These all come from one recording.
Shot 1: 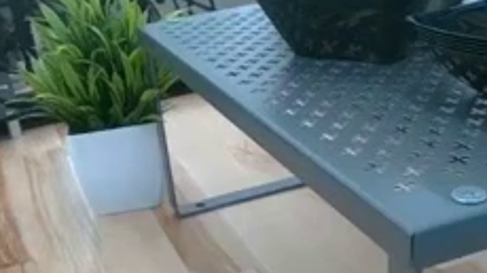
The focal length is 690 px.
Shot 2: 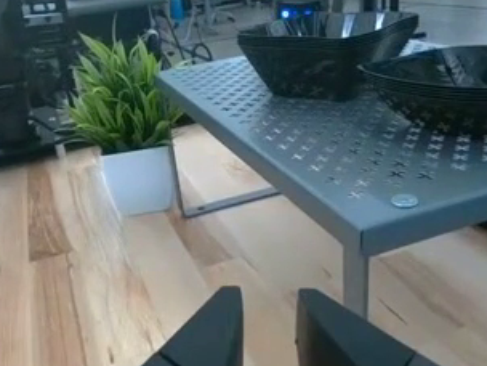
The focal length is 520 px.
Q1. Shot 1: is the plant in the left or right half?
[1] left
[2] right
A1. [1] left

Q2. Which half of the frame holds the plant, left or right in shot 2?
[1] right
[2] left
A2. [2] left

